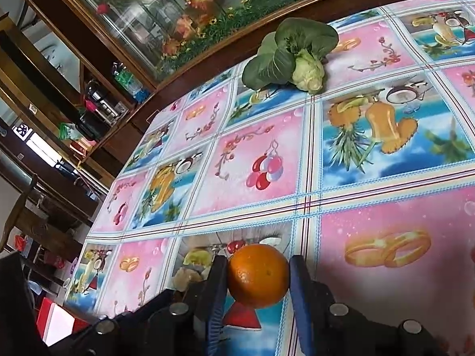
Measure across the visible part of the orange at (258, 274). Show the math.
Real size ≈ 3.2 cm
Endpoints: (258, 243), (258, 309)
Size in the image = 309 − 243 = 66 px
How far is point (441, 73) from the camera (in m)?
0.175
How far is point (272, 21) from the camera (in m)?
0.876
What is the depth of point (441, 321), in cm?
8.9
